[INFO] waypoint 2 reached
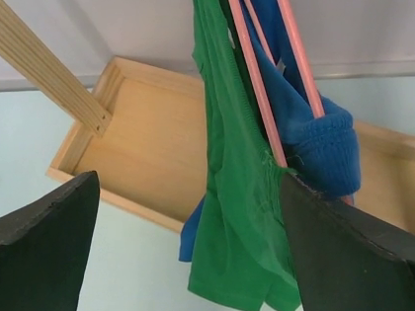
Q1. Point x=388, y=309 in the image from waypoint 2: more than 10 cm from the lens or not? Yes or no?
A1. no

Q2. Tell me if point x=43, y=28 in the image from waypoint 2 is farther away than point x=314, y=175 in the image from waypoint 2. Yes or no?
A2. yes

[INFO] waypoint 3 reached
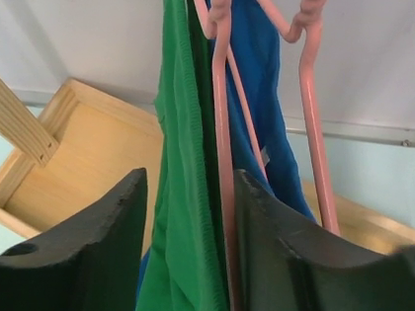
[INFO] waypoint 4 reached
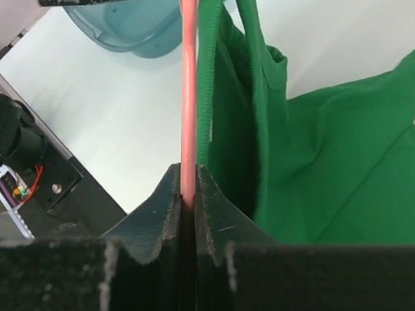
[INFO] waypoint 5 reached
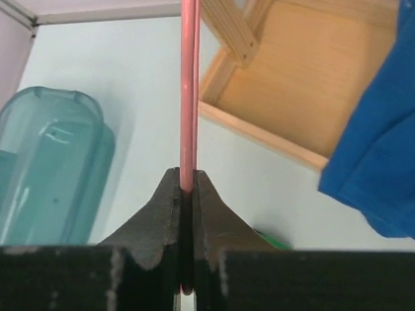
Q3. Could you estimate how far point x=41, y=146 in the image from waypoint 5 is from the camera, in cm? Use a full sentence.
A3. The distance from the camera to point x=41, y=146 in the image from waypoint 5 is 72.8 cm.

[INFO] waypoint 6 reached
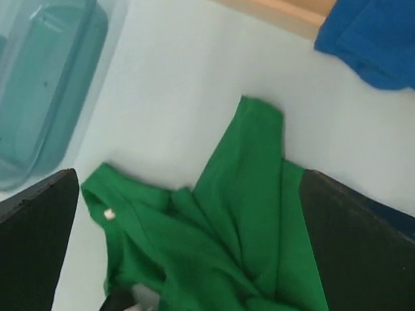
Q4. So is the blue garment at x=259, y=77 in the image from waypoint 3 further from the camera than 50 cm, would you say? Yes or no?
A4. no

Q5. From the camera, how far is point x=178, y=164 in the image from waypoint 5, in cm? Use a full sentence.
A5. The image puts point x=178, y=164 in the image from waypoint 5 at a depth of 60.4 cm.

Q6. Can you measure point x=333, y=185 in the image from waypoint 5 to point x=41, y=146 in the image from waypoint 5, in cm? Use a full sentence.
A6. Measured in 3D, the distance from point x=333, y=185 in the image from waypoint 5 to point x=41, y=146 in the image from waypoint 5 is 54.7 cm.

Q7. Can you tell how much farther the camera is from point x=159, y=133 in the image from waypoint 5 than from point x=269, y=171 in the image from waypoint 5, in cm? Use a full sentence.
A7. Point x=159, y=133 in the image from waypoint 5 sits deeper in the scene than point x=269, y=171 in the image from waypoint 5, by 8.9 cm.

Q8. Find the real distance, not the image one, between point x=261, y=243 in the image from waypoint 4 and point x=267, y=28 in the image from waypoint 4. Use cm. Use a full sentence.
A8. The distance of point x=261, y=243 in the image from waypoint 4 from point x=267, y=28 in the image from waypoint 4 is about 52.9 cm.

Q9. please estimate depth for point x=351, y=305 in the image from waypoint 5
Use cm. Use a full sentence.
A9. The distance from the camera to point x=351, y=305 in the image from waypoint 5 is 3.3 cm.

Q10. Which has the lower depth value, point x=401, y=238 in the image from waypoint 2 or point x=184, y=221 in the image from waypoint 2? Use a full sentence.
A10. For point x=401, y=238 in the image from waypoint 2 versus point x=184, y=221 in the image from waypoint 2, closer to the camera is point x=401, y=238 in the image from waypoint 2.

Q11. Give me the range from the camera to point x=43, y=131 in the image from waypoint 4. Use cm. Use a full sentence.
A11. Point x=43, y=131 in the image from waypoint 4 lies at roughly 60.9 cm from the camera.

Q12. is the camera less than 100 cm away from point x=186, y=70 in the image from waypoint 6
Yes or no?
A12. yes

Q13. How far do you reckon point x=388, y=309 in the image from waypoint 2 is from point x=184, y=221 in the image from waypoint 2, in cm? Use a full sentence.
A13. As the crow flies, point x=388, y=309 in the image from waypoint 2 to point x=184, y=221 in the image from waypoint 2 is 53.0 cm.

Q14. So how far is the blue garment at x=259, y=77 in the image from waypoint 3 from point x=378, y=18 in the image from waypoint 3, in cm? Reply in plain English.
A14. Straight-line distance, the blue garment at x=259, y=77 in the image from waypoint 3 to point x=378, y=18 in the image from waypoint 3: 24.4 cm.

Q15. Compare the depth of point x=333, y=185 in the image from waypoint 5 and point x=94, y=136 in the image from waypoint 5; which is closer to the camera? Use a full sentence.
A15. Between point x=333, y=185 in the image from waypoint 5 and point x=94, y=136 in the image from waypoint 5, the one more in the foreground is point x=333, y=185 in the image from waypoint 5.

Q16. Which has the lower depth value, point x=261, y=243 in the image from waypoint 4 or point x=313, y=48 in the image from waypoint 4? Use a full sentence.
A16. Measured from the camera, the closer of point x=261, y=243 in the image from waypoint 4 and point x=313, y=48 in the image from waypoint 4 is point x=261, y=243 in the image from waypoint 4.

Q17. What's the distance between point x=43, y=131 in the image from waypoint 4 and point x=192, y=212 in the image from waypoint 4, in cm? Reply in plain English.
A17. Straight-line distance, point x=43, y=131 in the image from waypoint 4 to point x=192, y=212 in the image from waypoint 4: 57.0 cm.

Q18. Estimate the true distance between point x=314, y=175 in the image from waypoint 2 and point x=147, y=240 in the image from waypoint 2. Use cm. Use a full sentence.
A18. Taking depth into account, point x=314, y=175 in the image from waypoint 2 and point x=147, y=240 in the image from waypoint 2 are 48.2 cm apart.

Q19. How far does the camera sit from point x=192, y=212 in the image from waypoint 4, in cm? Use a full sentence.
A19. Seen from the camera, point x=192, y=212 in the image from waypoint 4 lies at a depth of 10.5 cm.

